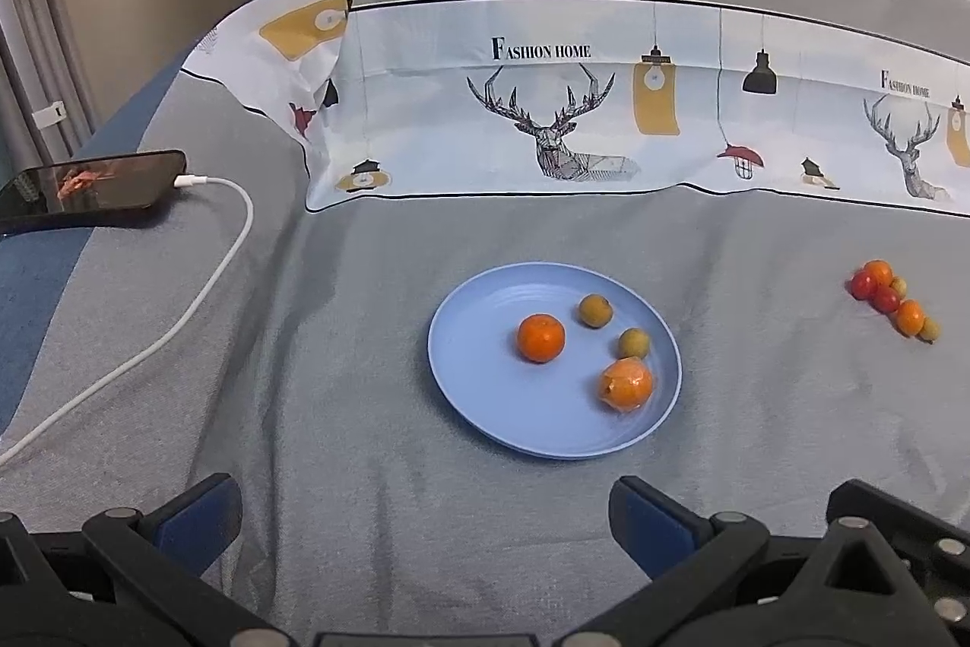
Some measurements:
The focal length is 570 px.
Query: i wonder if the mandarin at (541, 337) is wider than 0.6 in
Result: Yes.
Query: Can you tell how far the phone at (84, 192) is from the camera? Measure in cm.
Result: I'd say 33.5 cm.
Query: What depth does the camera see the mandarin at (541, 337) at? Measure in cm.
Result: Depth: 42.9 cm.
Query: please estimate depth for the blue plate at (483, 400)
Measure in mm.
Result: Its depth is about 419 mm.
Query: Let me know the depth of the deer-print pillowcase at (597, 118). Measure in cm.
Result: It's 68.1 cm away.
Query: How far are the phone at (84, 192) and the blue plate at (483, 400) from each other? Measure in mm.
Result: 331 mm or so.
